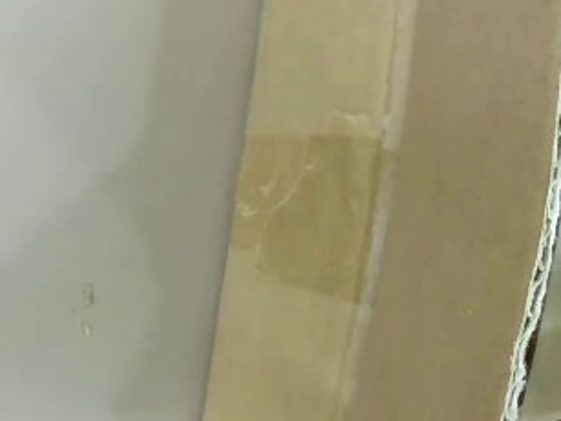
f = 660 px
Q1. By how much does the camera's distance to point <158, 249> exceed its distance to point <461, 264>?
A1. 123 millimeters

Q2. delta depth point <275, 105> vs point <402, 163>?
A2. 78 millimeters

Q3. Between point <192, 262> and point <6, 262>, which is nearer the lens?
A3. Point <6, 262>

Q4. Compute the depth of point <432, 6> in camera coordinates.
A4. 179 millimeters

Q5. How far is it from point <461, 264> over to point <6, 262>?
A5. 173 millimeters

